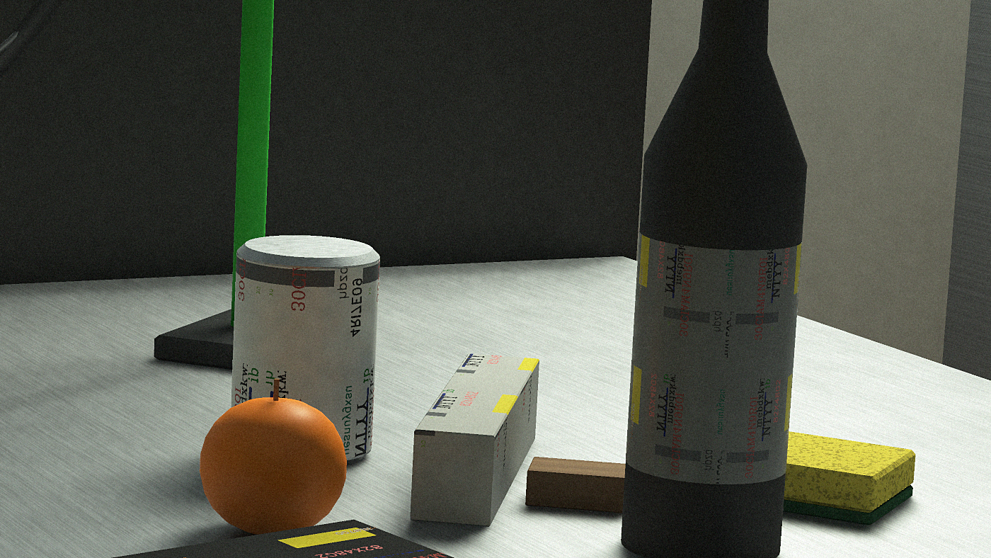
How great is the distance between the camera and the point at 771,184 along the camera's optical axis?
4.531ft

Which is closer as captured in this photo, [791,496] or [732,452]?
[732,452]

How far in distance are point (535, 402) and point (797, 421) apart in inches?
6.91

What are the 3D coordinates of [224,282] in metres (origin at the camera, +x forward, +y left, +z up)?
(2.049, 0.183, -0.003)

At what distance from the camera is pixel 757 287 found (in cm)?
138.8

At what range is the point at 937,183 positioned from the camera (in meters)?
4.815

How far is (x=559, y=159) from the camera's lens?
219.3 cm

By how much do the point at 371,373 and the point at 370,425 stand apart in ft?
0.093

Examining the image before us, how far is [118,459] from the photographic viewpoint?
1554mm

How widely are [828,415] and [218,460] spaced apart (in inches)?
18.37

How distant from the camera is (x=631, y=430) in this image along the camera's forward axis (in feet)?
4.675

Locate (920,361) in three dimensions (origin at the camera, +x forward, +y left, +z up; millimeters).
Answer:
(1907, -268, -52)

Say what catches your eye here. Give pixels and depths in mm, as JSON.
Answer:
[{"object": "block", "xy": [575, 484], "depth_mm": 1498}]

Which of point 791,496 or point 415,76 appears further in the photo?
point 415,76

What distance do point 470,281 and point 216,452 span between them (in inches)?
28.01

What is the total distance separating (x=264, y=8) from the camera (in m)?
1.792

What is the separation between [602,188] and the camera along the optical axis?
87.19 inches

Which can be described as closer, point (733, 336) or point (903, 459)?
point (733, 336)
